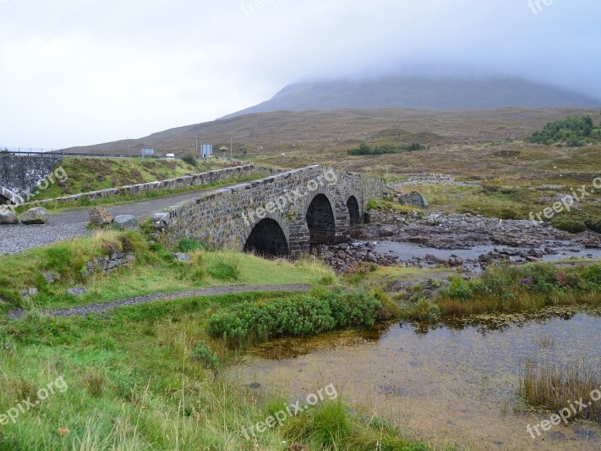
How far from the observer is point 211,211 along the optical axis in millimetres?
16275

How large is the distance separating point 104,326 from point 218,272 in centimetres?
488

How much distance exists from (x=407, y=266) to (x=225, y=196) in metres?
9.72

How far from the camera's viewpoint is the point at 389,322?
504 inches

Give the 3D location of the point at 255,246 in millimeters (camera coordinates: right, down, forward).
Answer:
(-2245, 1062, 22866)

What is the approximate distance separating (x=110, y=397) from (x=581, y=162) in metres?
65.2

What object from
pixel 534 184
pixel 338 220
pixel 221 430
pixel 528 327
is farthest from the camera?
pixel 534 184

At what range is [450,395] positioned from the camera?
8472mm

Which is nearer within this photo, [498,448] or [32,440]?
[32,440]

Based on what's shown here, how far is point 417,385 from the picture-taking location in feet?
29.2

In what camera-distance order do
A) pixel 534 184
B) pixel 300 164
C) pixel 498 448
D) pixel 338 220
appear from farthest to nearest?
1. pixel 300 164
2. pixel 534 184
3. pixel 338 220
4. pixel 498 448

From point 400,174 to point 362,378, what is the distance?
5177 cm

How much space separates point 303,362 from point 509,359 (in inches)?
184

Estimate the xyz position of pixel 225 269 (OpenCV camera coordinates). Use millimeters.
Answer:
(-2292, 1341, 13912)

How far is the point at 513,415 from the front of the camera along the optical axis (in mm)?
7789

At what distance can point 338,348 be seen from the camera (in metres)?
10.8

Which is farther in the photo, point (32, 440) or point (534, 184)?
point (534, 184)

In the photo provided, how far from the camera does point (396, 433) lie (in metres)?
6.61

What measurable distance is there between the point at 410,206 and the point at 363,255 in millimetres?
18443

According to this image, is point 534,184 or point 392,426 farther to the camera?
point 534,184

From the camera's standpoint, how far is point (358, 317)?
12382 millimetres

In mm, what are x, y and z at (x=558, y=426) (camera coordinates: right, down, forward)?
(4308, 3362, 7498)

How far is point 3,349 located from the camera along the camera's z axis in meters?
6.33
